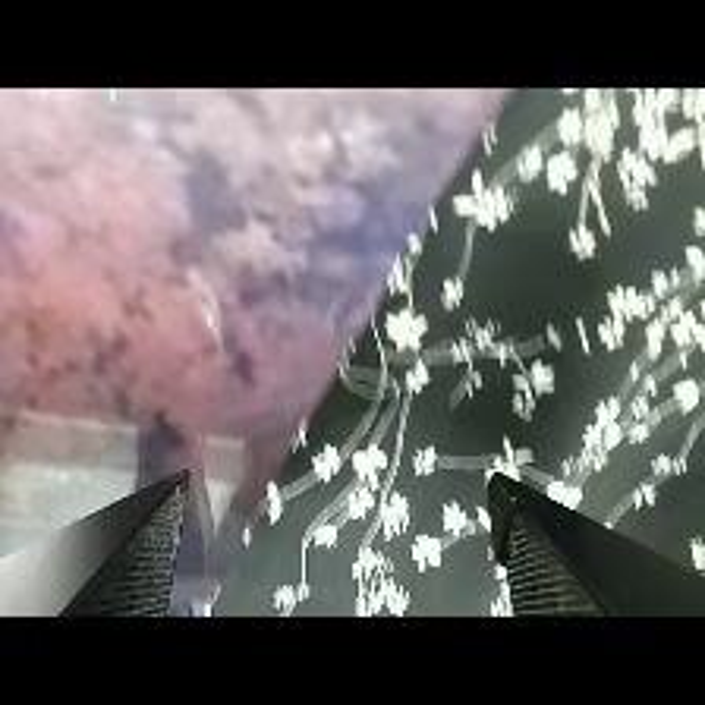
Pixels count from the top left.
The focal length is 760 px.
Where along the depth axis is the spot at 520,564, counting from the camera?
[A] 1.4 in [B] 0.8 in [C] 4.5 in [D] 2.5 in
C

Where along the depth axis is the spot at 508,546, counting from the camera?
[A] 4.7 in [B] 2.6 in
A

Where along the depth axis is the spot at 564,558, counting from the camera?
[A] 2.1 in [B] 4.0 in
B

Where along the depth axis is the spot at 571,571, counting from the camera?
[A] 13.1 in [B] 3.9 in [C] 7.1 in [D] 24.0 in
B

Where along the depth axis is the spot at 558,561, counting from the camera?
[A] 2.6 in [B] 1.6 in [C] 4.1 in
C

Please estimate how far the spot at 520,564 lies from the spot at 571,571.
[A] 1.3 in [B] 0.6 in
B

